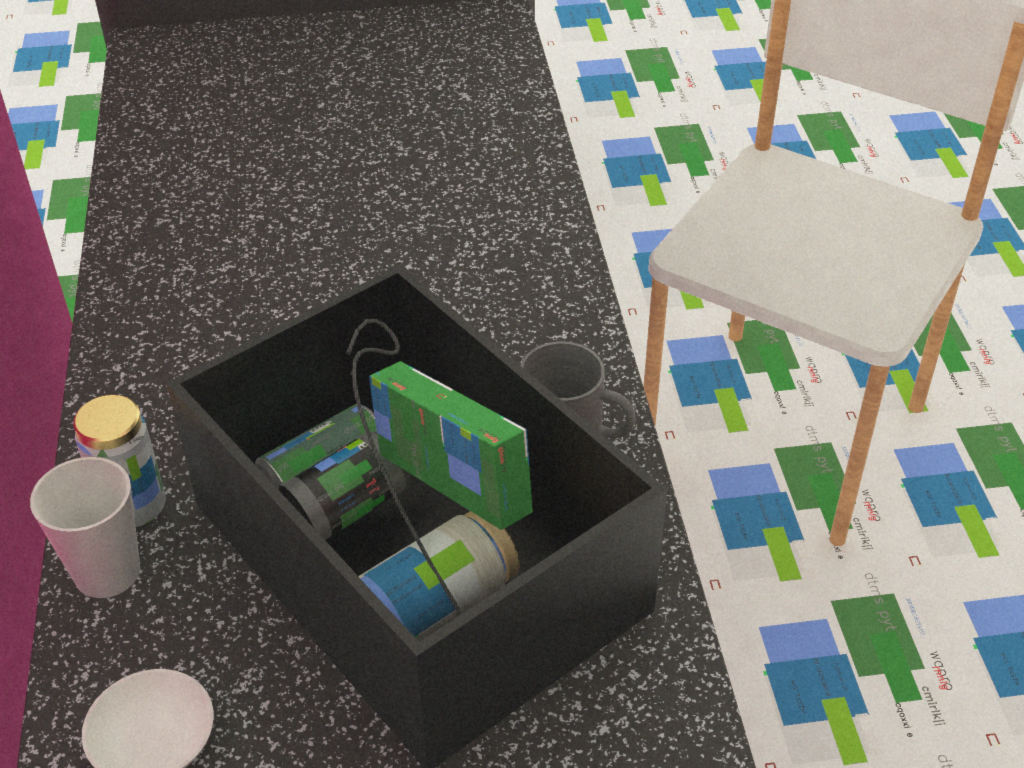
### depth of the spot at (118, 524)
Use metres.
Around 1.24 meters.

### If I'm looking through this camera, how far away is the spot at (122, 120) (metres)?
Around 1.86 meters.

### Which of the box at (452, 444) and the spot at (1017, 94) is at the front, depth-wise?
The box at (452, 444).

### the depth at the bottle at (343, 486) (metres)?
Around 1.28 meters.

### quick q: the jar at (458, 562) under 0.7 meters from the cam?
No.

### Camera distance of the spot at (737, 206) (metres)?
Around 2.36 meters.

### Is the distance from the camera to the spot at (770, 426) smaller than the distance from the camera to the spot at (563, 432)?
No.

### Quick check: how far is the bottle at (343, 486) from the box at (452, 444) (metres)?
Around 0.14 meters.

